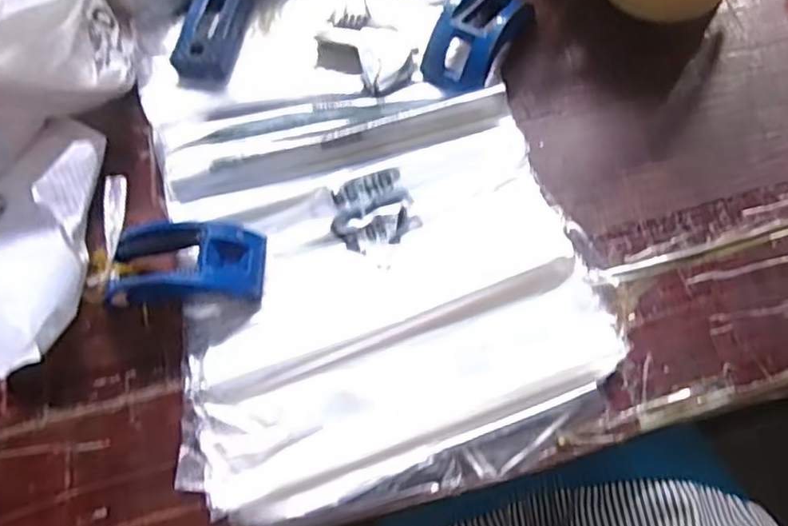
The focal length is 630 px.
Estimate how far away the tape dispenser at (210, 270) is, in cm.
50.6
